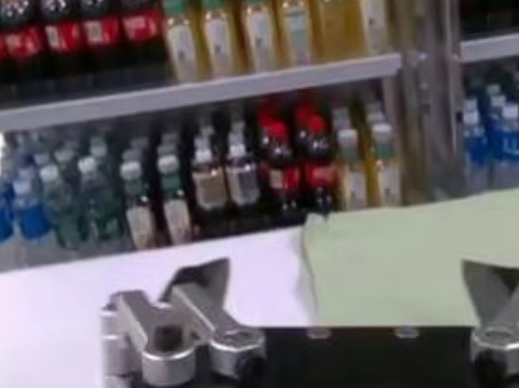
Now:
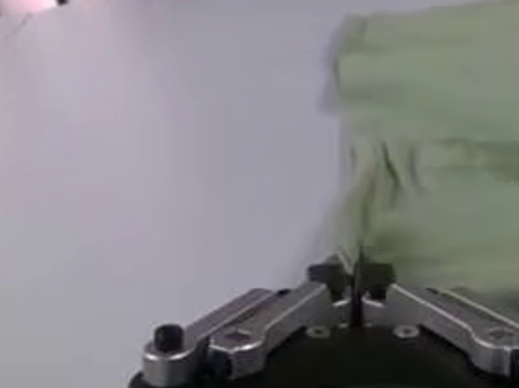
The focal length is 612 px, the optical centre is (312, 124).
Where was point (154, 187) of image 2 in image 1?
out of view
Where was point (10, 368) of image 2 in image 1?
out of view
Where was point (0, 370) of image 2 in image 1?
out of view
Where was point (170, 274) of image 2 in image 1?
out of view
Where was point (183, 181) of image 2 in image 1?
out of view
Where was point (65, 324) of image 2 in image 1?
out of view
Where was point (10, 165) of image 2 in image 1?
out of view
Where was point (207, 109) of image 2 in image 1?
out of view
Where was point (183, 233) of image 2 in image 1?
out of view
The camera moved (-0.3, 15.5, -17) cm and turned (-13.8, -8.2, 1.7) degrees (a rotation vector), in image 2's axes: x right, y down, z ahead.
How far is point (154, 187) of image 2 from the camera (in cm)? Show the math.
Match in image 1: out of view, so can't triangulate
Depth ≈ 37.3 cm
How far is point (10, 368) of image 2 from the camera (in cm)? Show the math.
Match in image 1: out of view, so can't triangulate
Depth ≈ 28.2 cm
